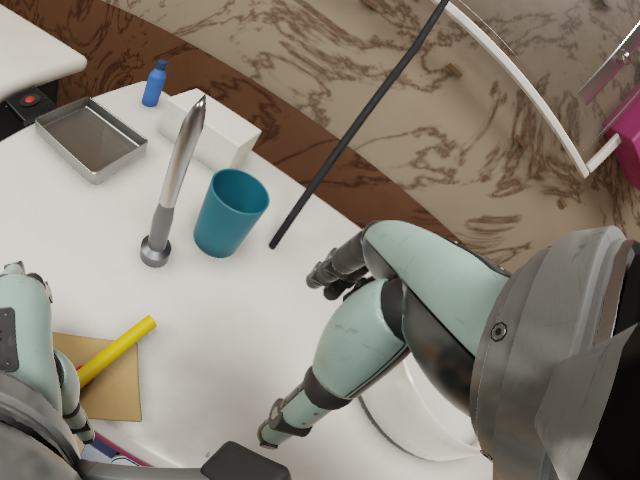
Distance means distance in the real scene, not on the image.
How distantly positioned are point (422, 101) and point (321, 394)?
0.845m

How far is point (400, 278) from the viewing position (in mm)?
93

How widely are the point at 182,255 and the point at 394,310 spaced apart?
41.1 centimetres

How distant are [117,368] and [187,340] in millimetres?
108

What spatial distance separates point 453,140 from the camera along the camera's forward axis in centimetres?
78.2

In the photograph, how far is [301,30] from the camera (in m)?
0.686

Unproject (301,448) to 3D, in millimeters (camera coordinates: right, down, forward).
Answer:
(-26, 294, 333)

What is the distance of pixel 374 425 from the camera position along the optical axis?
41.8 centimetres

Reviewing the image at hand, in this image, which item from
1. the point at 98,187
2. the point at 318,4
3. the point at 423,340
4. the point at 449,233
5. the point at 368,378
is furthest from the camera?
the point at 449,233

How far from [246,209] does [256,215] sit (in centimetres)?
8.5

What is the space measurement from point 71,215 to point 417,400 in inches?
23.14

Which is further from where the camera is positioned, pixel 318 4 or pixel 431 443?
pixel 318 4

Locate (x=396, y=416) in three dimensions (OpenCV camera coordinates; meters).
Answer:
(0.119, 0.274, 0.379)

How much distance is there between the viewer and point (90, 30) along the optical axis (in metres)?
0.729

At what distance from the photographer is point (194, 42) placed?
752 millimetres

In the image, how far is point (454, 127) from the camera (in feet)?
2.485

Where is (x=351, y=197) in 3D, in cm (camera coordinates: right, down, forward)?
(10.9, -14.7, 98.6)

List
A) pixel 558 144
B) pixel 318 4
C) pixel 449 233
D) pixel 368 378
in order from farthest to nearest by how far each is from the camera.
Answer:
pixel 449 233 → pixel 558 144 → pixel 318 4 → pixel 368 378

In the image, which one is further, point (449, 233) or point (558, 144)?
point (449, 233)

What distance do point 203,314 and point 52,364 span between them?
311 millimetres

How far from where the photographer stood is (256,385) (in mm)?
362

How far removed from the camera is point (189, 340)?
1.139 ft

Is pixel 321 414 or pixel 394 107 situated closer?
pixel 321 414
